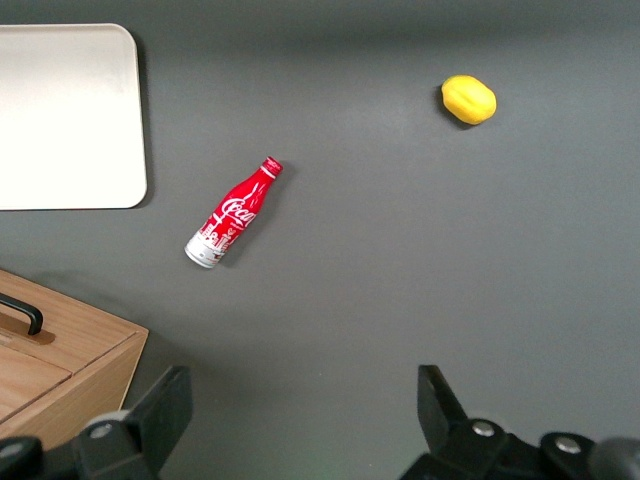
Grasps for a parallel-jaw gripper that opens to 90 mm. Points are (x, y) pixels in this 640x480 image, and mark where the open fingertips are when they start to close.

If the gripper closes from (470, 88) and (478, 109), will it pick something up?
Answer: No

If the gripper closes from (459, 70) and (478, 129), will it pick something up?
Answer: Yes

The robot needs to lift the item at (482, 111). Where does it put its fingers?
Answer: [[464, 71], [469, 132]]

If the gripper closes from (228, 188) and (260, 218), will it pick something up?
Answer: Yes

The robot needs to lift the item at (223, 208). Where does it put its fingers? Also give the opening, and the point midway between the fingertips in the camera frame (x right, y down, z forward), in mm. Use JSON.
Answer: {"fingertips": [[219, 195], [257, 226]], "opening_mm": 72, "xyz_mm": [-129, -44, 578]}

